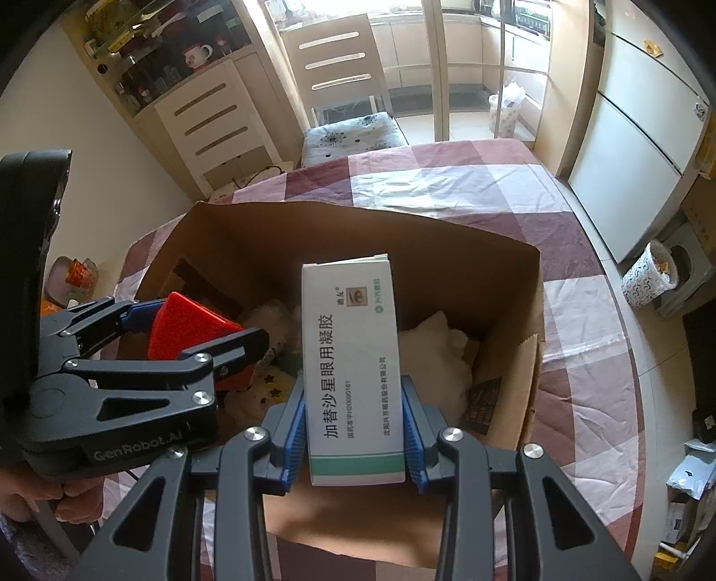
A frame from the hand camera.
What's the extra depth of the spot at x=276, y=88 beyond the spot at x=242, y=274 (inches)?

20.0

Straight-line distance, the spot at x=242, y=274 to the spot at x=130, y=402 (inches)?

7.5

Of the spot at x=340, y=223 and the spot at x=296, y=162, which one is farther from the camera?

spot at x=296, y=162

Which one is closer to the lens, the spot at x=184, y=203 or the spot at x=525, y=394, in this image?

spot at x=525, y=394

How far into the scene is the spot at x=130, y=402, counting from the camera (inches)?

2.6

What's the straight distance from the spot at x=525, y=394 over to the spot at x=340, y=223 (inches)?

4.8

